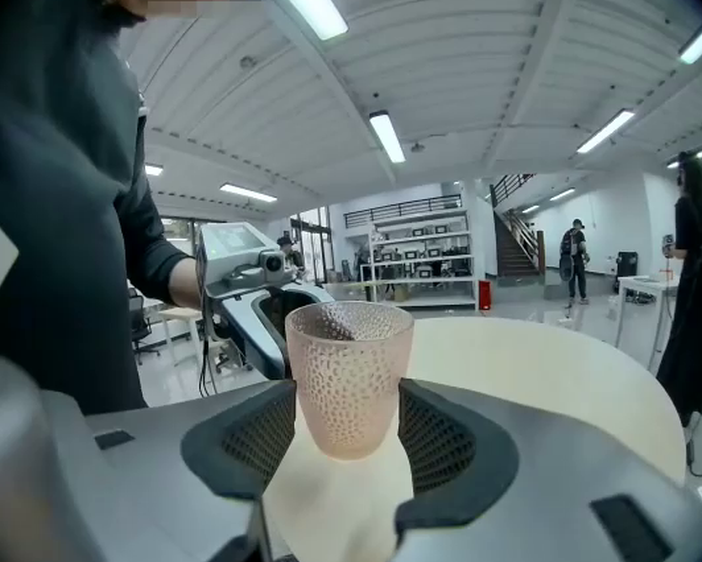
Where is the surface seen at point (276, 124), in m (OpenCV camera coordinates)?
(-0.932, -1.993, 2.058)

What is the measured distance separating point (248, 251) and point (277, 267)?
0.037 metres

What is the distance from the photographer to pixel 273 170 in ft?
10.652

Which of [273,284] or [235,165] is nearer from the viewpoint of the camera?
[273,284]

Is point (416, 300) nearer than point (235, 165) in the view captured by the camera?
No

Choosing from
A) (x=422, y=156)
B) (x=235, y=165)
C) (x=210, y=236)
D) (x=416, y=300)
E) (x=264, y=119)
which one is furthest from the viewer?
(x=416, y=300)

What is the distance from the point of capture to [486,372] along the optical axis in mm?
455

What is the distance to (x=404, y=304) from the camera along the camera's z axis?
12.971ft

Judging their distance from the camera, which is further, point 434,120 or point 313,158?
point 313,158

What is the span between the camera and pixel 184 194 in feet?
10.545

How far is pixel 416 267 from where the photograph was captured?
398.7 cm

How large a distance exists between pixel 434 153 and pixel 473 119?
1.069 m

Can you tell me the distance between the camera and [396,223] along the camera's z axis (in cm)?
387.0

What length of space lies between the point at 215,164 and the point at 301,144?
1.314 metres

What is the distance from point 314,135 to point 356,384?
3.193m

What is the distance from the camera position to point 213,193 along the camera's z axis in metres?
3.559

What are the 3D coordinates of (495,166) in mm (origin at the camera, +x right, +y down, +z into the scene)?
(2927, -2297, 3217)

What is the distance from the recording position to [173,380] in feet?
6.341

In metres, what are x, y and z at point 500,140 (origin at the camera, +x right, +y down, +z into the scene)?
(2.337, -2.175, 2.303)

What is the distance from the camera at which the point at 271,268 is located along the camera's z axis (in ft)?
0.703

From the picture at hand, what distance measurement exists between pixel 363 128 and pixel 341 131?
44.2 centimetres

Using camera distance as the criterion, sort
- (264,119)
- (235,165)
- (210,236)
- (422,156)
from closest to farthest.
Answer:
(210,236) < (264,119) < (235,165) < (422,156)

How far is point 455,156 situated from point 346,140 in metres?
2.162
